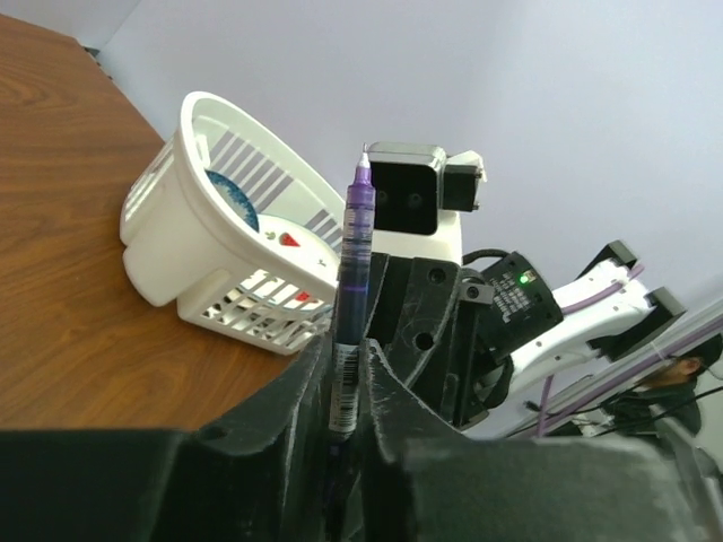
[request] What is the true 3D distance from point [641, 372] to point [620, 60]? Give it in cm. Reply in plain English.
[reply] ~50.2 cm
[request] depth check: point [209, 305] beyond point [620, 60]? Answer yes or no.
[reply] no
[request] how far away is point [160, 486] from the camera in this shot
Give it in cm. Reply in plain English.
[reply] Approximately 3.3 cm.
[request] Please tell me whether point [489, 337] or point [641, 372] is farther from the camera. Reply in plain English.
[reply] It's point [641, 372].
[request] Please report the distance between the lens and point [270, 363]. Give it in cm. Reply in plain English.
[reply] Its depth is about 59.2 cm.
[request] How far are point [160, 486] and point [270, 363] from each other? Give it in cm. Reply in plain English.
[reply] Around 58.0 cm.
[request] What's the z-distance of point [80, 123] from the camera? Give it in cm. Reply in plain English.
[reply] About 58.8 cm.
